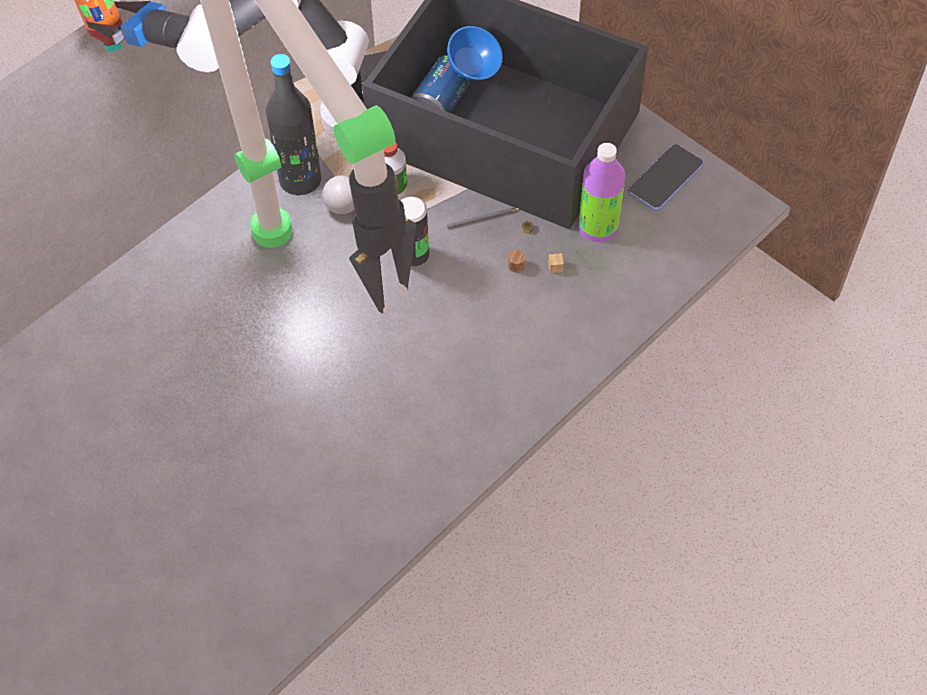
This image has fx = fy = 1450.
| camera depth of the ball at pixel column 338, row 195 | 8.1 feet |
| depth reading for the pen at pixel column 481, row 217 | 8.3 feet |
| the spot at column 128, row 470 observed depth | 7.5 feet |
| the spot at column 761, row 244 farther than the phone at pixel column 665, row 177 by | 2.3 feet |
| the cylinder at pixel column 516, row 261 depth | 8.0 feet |
